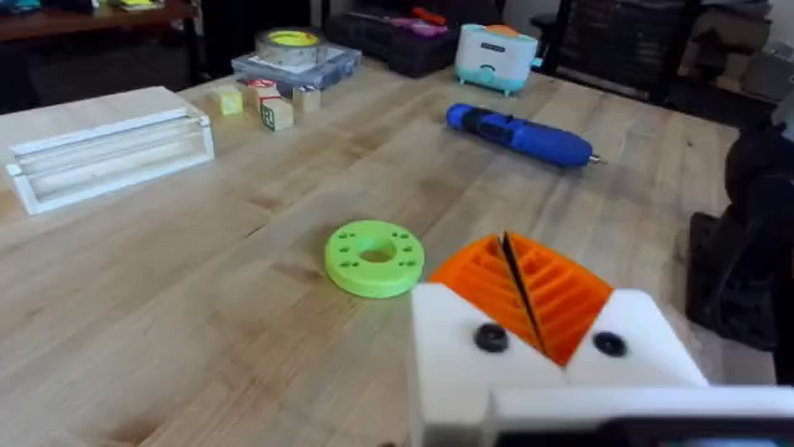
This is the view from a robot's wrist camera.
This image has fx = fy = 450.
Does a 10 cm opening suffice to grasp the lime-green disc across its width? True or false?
True.
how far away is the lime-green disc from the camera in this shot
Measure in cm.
42.4 cm.
